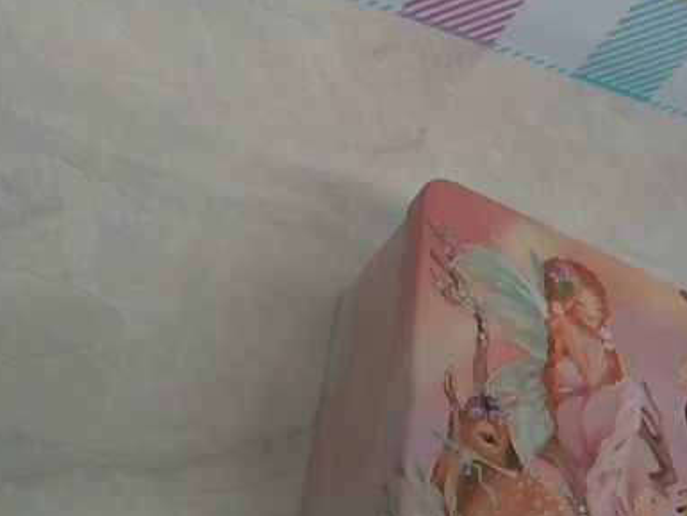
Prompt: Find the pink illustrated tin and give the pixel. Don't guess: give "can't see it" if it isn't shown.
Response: x=571, y=447

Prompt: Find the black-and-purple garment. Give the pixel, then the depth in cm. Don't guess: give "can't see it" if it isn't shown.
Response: can't see it

